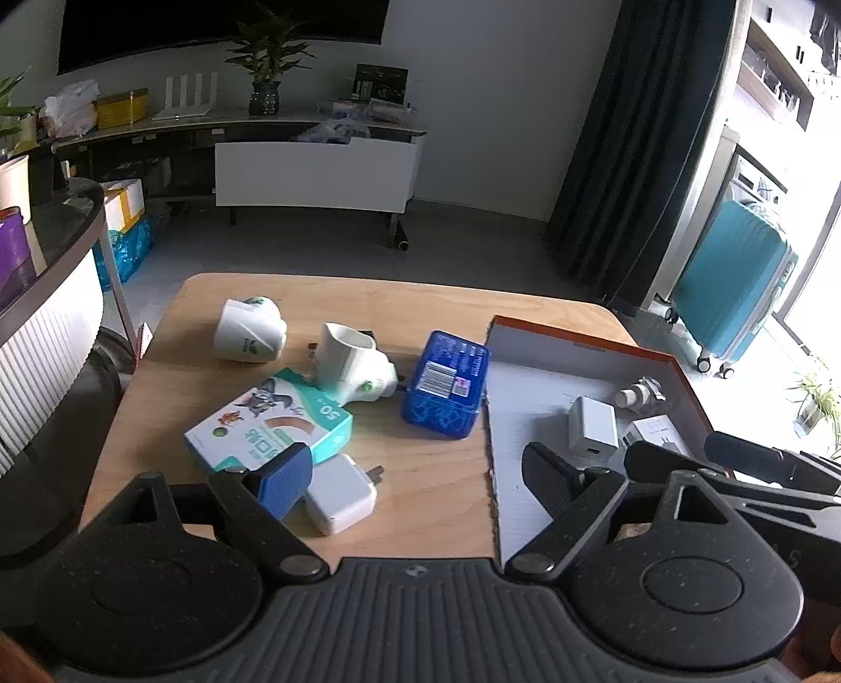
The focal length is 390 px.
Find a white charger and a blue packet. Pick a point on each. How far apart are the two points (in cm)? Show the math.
White charger: at (340, 496), depth ≈ 21.7 cm
Blue packet: at (445, 392), depth ≈ 29.4 cm
Difference in the image plane ≈ 8.6 cm
Depth difference = 29.4 - 21.7 = 7.7 cm
Distance = √(difference in the image plane² + depth difference²) = √(8.6² + 7.7²) = 11.5 cm
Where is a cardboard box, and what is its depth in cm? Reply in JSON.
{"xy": [124, 195], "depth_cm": 83.8}
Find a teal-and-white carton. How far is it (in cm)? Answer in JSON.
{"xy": [284, 411], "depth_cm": 25.1}
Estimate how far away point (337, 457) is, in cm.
23.7
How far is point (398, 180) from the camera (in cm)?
106.0
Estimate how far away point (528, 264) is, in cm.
143.6
